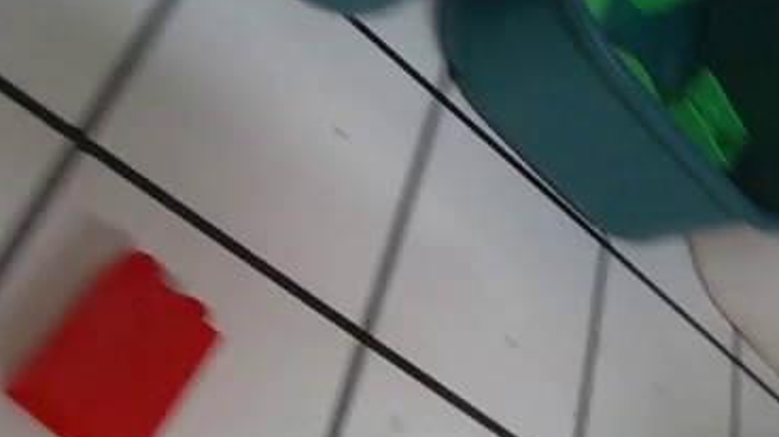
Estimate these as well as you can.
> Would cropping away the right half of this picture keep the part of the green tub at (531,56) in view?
no
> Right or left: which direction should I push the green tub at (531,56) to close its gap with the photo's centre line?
left
